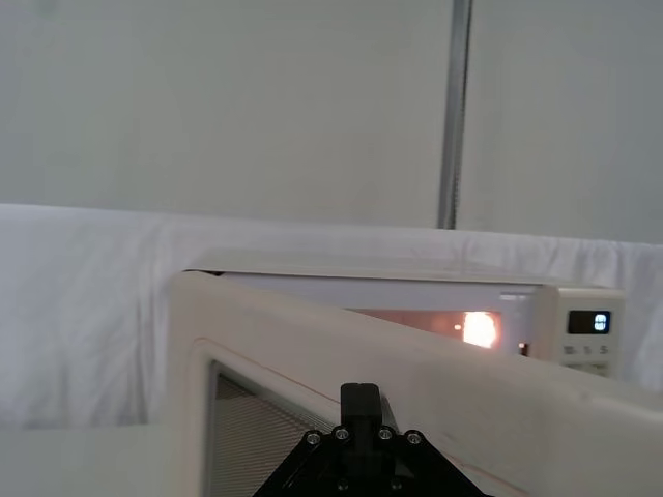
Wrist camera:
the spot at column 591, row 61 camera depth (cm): 101.3
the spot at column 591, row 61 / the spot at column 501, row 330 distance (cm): 96.8
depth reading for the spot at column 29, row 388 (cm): 60.8
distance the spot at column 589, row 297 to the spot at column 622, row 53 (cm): 95.1
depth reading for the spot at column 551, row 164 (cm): 101.6
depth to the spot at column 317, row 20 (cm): 90.1
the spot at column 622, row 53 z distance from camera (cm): 102.4
